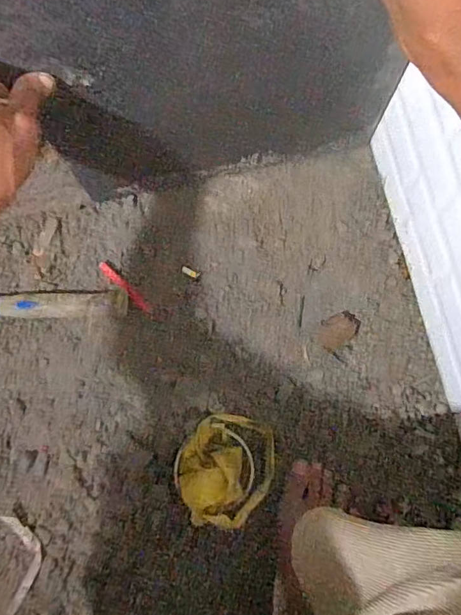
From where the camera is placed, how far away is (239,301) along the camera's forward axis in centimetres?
67.3

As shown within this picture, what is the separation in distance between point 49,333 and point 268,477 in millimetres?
354

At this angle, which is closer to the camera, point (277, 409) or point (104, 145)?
point (104, 145)

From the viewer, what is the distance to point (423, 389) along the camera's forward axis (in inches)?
25.34

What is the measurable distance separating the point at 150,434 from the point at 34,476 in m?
0.16

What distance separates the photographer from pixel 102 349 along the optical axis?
2.190 ft

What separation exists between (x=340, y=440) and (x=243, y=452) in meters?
0.15

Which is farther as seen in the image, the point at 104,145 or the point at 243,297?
the point at 243,297

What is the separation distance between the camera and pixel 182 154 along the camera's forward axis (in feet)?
1.99

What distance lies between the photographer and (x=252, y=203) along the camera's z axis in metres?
0.69

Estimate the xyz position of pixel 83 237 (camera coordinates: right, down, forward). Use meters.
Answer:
(-0.207, -0.100, 0.695)

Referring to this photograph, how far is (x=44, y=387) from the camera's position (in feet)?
2.25

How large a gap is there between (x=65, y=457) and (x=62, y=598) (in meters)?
0.17

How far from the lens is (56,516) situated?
0.66 metres

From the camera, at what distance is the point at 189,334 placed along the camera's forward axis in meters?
0.67

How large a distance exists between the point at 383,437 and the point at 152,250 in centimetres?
40.1

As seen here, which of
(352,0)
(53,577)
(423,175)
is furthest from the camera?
(53,577)

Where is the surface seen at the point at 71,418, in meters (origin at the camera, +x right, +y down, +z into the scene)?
(-0.209, 0.145, 0.666)

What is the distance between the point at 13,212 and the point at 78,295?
0.543 ft

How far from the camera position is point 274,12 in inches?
15.47

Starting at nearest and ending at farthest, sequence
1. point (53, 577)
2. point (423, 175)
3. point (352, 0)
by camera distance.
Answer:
point (352, 0) → point (423, 175) → point (53, 577)

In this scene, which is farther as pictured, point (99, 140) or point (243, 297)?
point (243, 297)

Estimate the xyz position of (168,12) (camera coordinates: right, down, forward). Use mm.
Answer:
(-48, -233, 371)
